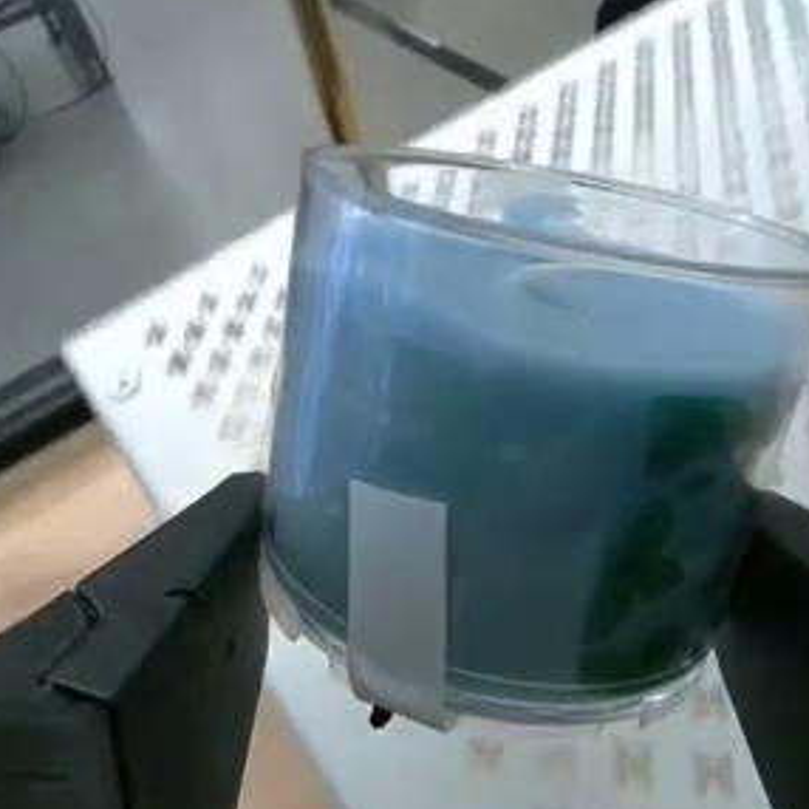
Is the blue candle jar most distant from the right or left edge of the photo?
Left.

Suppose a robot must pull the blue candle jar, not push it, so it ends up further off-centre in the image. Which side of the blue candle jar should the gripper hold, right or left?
Right.

